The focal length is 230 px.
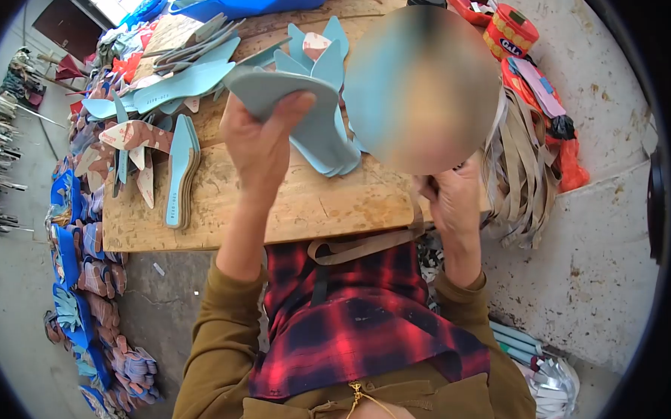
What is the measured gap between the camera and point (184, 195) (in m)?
0.428

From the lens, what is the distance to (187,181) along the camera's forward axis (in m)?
0.437

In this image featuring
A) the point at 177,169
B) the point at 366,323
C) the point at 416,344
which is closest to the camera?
the point at 416,344

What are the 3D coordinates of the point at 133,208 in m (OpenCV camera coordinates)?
(-0.563, 0.000, 0.459)

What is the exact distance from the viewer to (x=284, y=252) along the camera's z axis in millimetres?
486

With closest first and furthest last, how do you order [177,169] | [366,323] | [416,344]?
[416,344], [366,323], [177,169]

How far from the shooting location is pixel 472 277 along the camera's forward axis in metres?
0.257

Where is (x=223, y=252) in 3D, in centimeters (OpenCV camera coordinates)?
(-13.1, 5.2, 24.6)

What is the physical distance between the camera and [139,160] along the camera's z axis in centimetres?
37.6

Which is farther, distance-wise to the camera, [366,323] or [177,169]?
[177,169]

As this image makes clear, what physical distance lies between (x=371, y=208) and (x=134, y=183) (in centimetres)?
65.1

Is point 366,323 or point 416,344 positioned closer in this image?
point 416,344

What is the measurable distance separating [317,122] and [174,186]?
39.7 cm

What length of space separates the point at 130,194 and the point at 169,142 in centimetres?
23.2

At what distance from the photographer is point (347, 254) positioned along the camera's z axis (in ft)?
1.685

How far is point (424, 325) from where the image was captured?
23.5 centimetres

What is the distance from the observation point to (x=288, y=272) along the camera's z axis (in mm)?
477

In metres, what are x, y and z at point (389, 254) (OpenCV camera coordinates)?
(0.120, 0.100, 0.494)

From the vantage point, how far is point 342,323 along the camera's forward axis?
0.748 ft

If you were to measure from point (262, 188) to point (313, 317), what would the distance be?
165 mm

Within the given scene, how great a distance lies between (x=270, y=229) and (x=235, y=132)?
0.939 feet

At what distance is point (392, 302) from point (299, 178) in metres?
0.284
